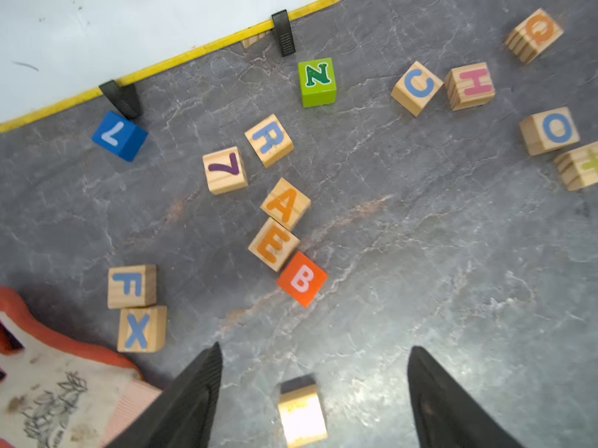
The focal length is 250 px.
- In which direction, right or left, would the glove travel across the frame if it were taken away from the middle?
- Left.
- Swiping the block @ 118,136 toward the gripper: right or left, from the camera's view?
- Right.
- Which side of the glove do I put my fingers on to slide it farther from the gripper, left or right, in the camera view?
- Right.
